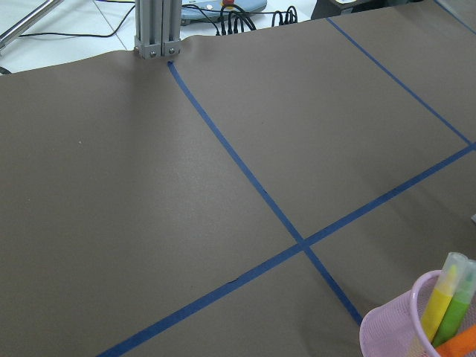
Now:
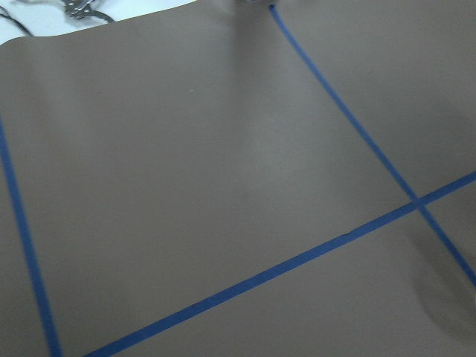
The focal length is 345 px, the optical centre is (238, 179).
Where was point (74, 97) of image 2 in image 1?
out of view
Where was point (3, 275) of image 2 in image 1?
out of view
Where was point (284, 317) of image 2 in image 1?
out of view
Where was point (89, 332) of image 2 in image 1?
out of view
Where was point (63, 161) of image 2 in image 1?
out of view
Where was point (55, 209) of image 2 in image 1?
out of view
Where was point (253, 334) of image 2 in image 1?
out of view
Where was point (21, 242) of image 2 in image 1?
out of view
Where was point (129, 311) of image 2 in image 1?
out of view
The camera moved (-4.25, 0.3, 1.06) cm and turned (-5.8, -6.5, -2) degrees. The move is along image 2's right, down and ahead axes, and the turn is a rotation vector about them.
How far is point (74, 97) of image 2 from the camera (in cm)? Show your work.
Match in image 1: out of view, so can't triangulate
Depth ≈ 42.1 cm
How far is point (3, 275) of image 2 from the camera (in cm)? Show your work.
Match in image 1: out of view, so can't triangulate
Depth ≈ 31.4 cm
